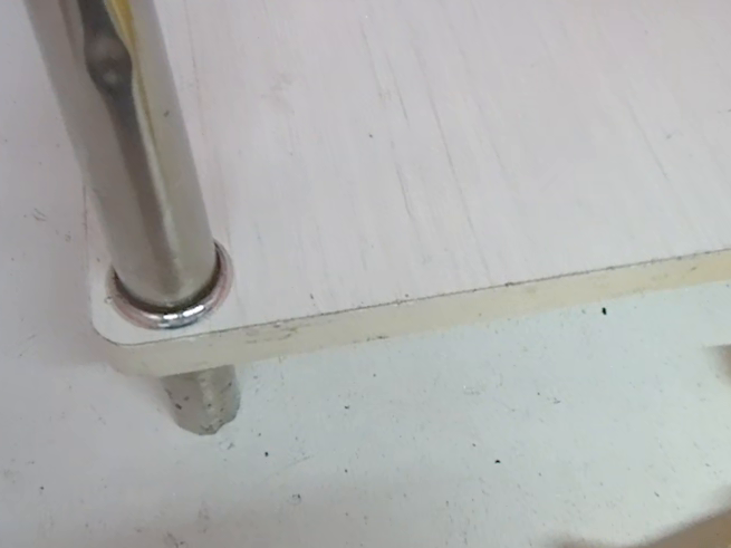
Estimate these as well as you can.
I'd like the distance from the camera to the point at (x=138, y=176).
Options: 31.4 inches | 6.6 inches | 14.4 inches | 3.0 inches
6.6 inches
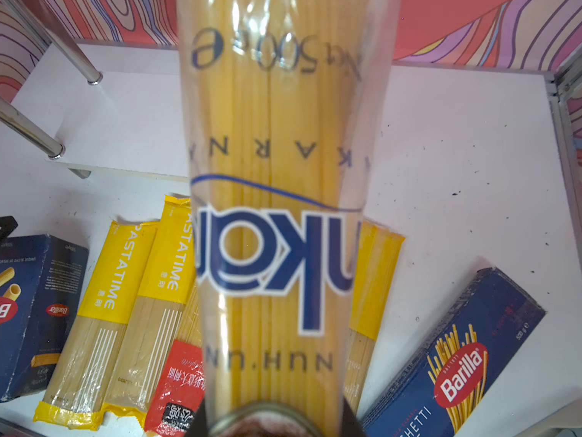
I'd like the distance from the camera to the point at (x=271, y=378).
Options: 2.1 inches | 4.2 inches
2.1 inches
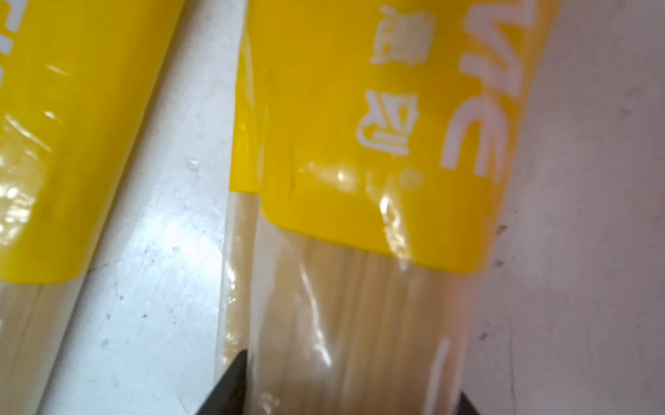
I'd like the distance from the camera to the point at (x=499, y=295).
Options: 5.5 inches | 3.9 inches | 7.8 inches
3.9 inches
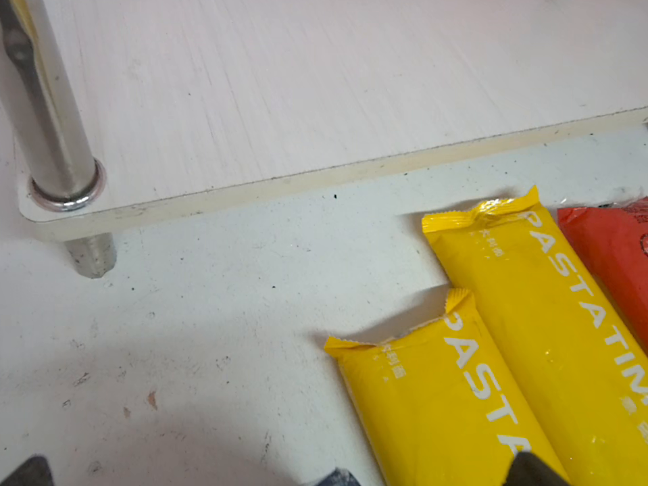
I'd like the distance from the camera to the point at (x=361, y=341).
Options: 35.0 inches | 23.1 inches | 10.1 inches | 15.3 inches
10.1 inches
